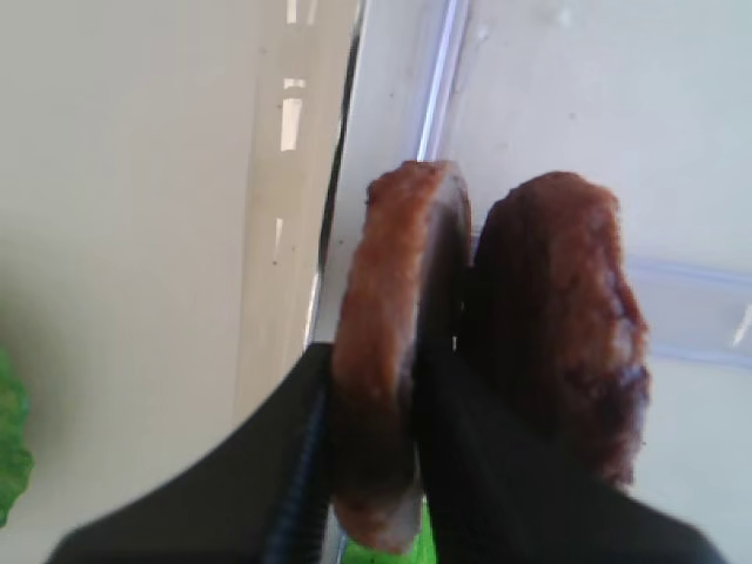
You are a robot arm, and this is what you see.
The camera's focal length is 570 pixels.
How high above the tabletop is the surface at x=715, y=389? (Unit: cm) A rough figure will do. 0 cm
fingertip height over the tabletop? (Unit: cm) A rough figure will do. 7 cm
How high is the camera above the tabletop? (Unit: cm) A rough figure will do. 18 cm
